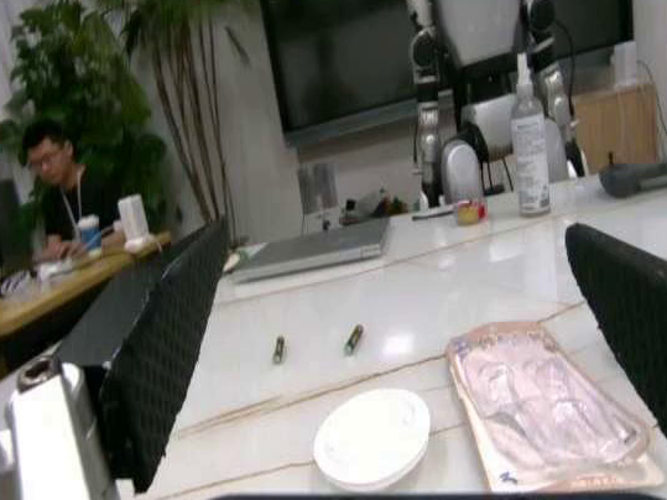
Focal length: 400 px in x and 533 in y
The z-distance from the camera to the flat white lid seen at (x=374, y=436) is 34.0 centimeters.
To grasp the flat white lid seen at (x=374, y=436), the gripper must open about 9.6 centimeters.
